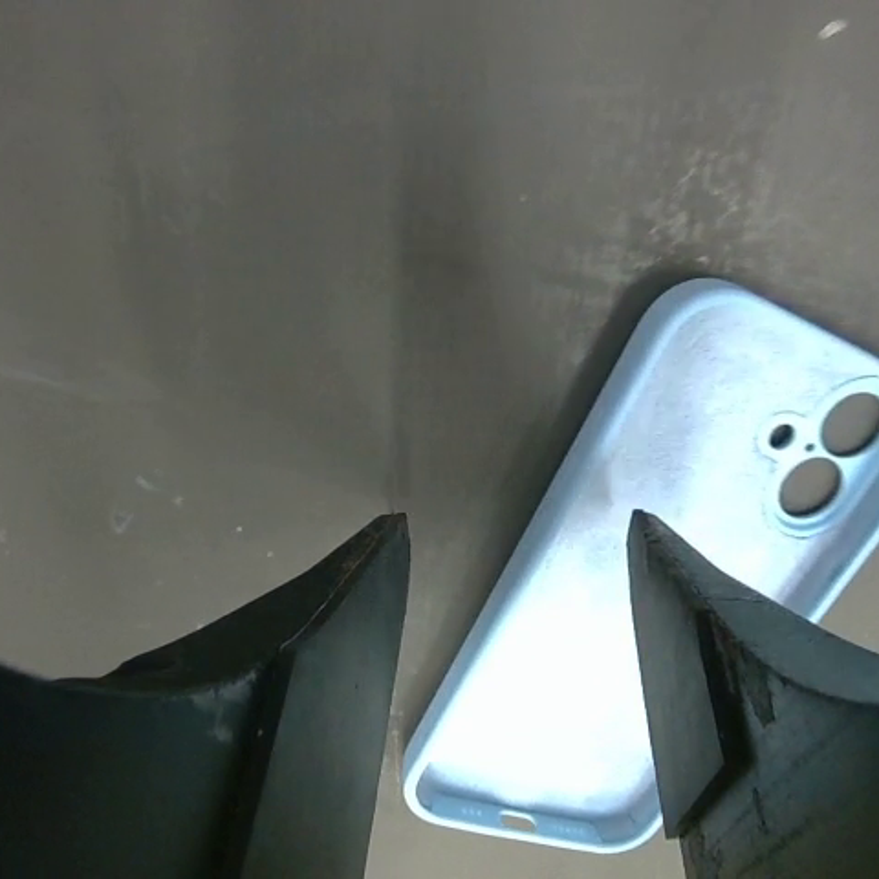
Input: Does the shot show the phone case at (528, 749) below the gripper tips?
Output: yes
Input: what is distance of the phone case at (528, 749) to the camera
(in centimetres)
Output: about 19.5 centimeters
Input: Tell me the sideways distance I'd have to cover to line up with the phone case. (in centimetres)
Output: right by 0.4 centimeters
